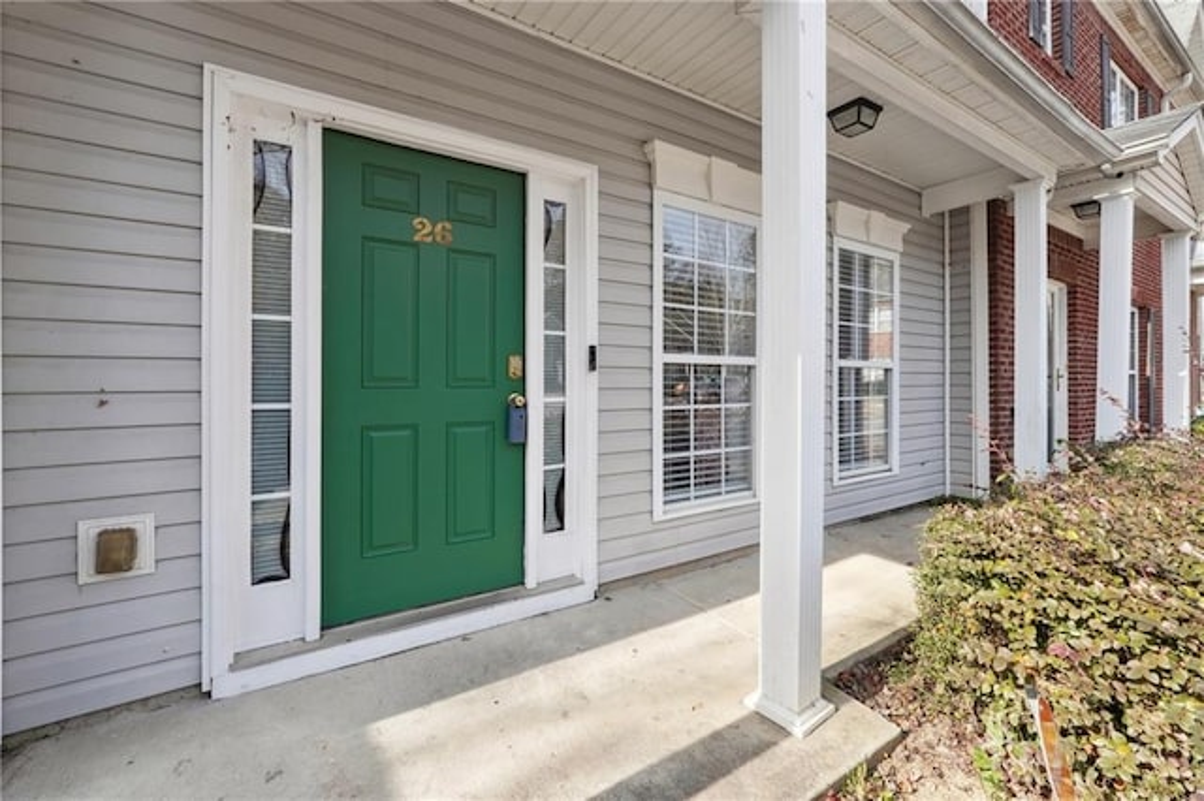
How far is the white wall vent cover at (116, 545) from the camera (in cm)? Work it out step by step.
Opposite edges: (76, 549), (155, 549)
True size ~ 26.8 cm
Size in pixels = 155 - 76 = 79 px
Focal length ~ 520 px
Distance from the camera = focal length * true size / size in pixels = 520 * 26.8 / 79 = 176.4 cm
